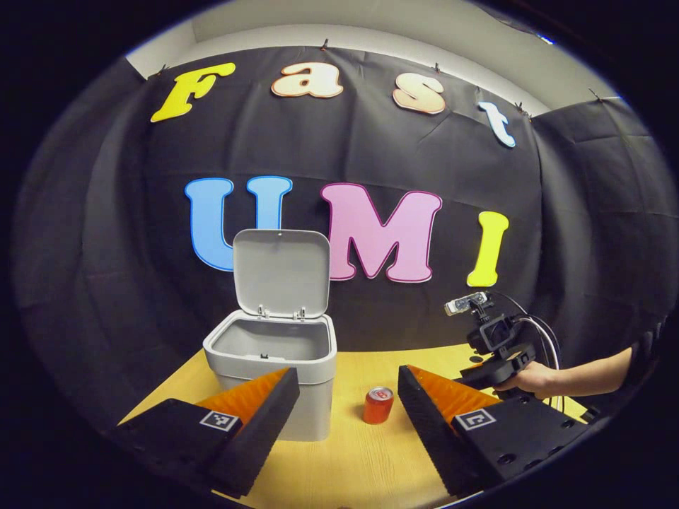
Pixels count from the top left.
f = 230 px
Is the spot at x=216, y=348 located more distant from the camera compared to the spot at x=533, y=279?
nope
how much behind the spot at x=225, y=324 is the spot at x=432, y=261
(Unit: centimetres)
My estimate is 29.1 centimetres.
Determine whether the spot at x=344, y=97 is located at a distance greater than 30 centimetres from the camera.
yep
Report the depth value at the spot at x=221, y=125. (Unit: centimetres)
53.2 centimetres from the camera.
